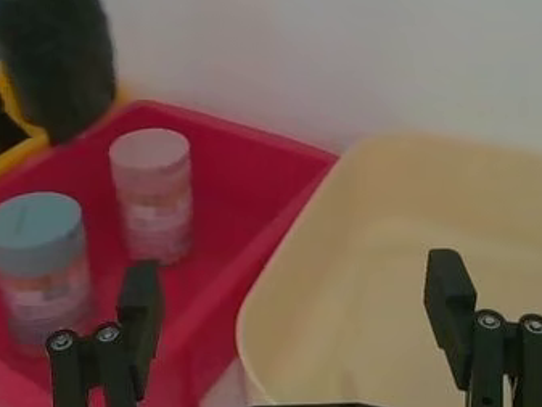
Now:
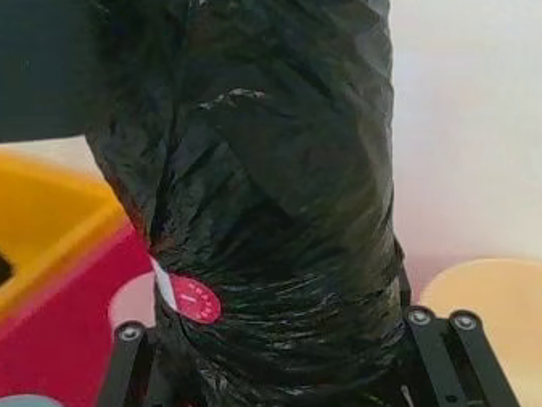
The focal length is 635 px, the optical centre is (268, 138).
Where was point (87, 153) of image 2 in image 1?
hidden
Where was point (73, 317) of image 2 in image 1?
[79, 168]
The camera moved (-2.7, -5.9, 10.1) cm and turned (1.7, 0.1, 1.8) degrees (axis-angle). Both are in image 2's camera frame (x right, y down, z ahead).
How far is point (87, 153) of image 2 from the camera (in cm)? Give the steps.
Same point in image 1: hidden, so can't triangulate
Depth ≈ 44.7 cm
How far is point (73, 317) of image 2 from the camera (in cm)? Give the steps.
Same point in image 1: (79, 168)
Lens distortion: small
Without the rotation = (79, 168) rotated by (-1.7, -0.1, -1.8) degrees = (79, 193)
Shift in y = 193 - 317 = -124 px
Pixels from centre = 193 - 138 = 55 px
Depth = (focal length × move down - pixels from centre × move ahead) / shift = (635 × (-5.9) - 55 × 10.1) / (-124) = (-3746.5 - 555.5) / (-124) = -4302 / (-124) = 34.7 cm
